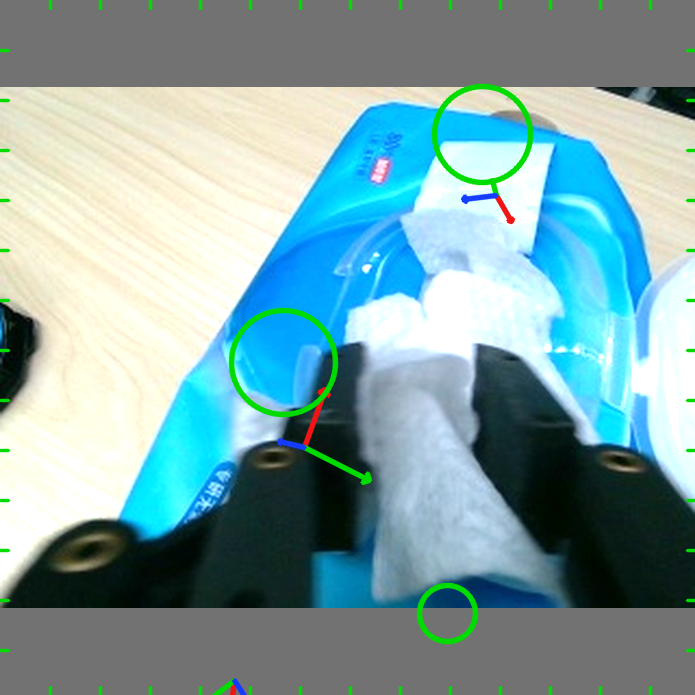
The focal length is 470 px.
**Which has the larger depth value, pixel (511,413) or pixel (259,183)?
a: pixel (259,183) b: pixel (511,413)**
a

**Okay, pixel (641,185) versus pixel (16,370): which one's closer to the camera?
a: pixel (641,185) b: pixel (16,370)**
b

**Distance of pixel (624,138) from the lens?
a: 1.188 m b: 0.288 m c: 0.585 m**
b

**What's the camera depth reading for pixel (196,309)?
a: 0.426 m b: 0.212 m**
b

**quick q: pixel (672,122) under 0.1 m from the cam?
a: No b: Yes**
a

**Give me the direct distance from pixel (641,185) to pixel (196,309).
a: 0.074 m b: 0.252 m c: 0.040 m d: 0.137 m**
b

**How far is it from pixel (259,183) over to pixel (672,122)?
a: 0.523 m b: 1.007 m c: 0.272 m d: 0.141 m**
c

